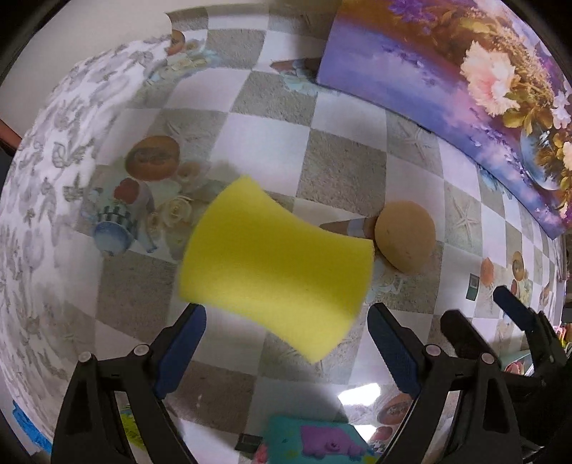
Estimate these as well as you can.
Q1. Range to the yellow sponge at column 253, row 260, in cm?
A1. 10.7 cm

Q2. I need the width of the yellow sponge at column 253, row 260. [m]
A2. 0.057 m

